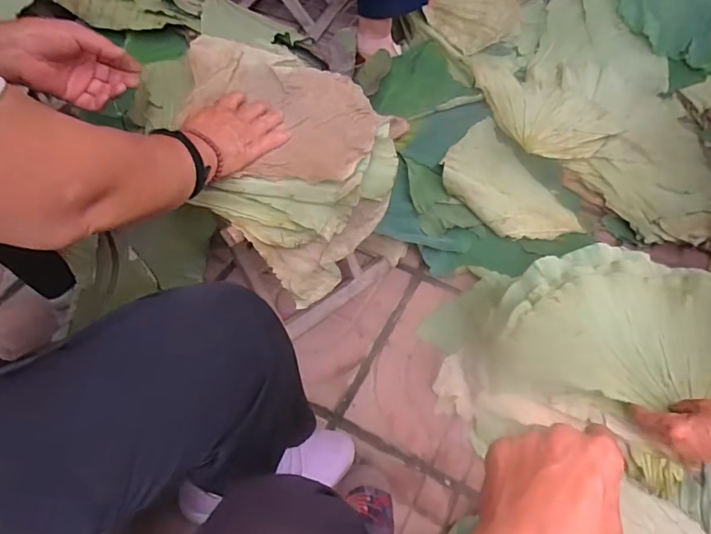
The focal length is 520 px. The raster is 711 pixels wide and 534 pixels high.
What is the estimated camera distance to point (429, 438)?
2.542 feet

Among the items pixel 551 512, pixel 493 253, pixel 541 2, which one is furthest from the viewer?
pixel 541 2

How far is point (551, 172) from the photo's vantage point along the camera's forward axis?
3.472ft

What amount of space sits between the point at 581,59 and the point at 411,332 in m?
0.792

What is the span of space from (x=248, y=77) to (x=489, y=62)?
0.692 meters

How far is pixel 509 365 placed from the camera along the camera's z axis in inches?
29.20

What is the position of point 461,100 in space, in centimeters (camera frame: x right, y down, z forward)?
(22.7, -35.6, 111.5)

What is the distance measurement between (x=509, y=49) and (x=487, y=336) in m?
0.766

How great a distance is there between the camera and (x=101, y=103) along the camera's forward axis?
0.613 metres

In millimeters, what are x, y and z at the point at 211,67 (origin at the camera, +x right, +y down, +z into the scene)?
(-194, -269, 702)

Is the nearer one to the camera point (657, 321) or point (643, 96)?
point (657, 321)

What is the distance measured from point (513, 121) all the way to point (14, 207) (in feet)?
3.081

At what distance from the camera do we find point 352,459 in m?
0.732

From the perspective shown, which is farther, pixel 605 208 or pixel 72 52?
pixel 605 208

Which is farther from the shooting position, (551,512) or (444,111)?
(444,111)

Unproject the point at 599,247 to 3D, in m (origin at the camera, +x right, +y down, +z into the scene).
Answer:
(0.373, -0.030, 0.794)

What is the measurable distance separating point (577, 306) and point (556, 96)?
1.897 feet

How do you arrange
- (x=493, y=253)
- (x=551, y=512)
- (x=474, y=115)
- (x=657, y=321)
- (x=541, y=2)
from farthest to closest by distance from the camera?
(x=541, y=2)
(x=474, y=115)
(x=493, y=253)
(x=657, y=321)
(x=551, y=512)

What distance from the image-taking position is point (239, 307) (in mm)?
375

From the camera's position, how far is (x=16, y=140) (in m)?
0.313

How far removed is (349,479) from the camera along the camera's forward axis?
0.707 metres

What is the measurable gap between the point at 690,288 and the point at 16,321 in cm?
114.7

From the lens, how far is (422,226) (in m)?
0.940
